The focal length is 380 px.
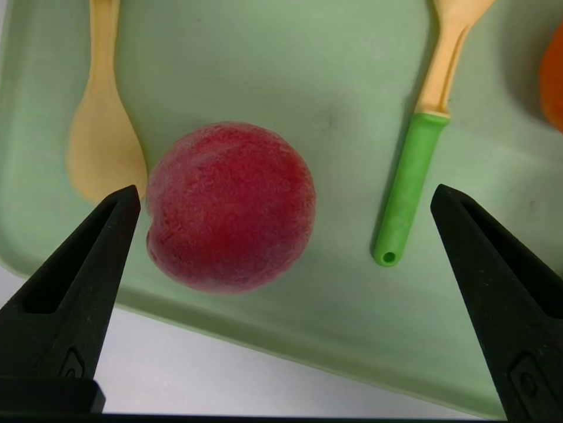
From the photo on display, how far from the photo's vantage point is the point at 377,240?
0.657 ft

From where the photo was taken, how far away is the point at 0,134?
0.18m

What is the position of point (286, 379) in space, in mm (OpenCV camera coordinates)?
(2, 97, 220)

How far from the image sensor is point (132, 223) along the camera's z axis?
0.11m

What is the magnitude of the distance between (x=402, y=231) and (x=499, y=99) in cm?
7.9

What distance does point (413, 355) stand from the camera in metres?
0.22

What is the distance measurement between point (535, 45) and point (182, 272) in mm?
191

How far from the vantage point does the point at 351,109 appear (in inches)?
7.49

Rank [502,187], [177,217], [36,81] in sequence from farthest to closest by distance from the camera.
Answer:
1. [502,187]
2. [36,81]
3. [177,217]

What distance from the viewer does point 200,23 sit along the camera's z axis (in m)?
0.18

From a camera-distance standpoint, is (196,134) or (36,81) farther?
(36,81)

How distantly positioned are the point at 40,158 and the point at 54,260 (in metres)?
0.14

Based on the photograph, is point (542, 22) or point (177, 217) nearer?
point (177, 217)

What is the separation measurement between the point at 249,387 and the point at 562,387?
0.18 m

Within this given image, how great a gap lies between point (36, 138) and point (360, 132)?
165 mm

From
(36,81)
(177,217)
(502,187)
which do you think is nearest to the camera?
(177,217)

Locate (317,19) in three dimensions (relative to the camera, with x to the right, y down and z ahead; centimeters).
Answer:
(1.7, -9.1, 18.2)

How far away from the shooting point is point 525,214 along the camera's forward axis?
204 millimetres

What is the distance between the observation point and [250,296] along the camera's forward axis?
207 millimetres

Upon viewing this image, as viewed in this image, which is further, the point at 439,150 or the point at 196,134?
the point at 439,150

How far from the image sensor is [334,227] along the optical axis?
7.94 inches

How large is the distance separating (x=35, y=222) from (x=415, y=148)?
19.9cm

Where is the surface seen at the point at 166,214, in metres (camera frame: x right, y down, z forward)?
(-0.040, 0.001, 0.129)
